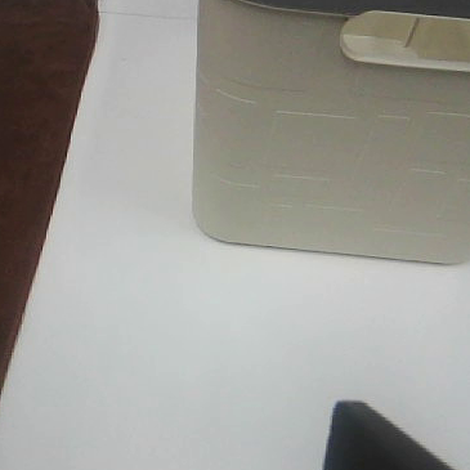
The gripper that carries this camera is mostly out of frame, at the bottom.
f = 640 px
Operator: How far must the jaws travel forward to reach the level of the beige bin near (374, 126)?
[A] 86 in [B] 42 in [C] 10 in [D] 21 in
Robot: C
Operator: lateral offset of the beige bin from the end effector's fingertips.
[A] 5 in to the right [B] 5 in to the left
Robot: A
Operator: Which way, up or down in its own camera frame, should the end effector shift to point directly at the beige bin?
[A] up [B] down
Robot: A
